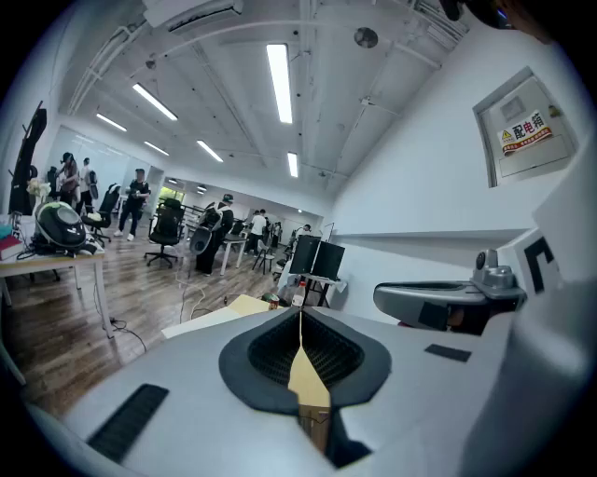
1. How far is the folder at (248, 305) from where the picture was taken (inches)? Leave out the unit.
31.8
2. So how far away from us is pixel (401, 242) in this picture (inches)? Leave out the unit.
47.0
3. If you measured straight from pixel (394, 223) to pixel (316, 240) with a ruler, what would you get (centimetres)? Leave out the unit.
95.7
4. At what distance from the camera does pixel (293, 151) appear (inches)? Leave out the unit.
142.4
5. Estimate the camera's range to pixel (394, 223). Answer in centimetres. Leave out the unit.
116.1
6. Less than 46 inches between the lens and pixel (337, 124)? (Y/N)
N
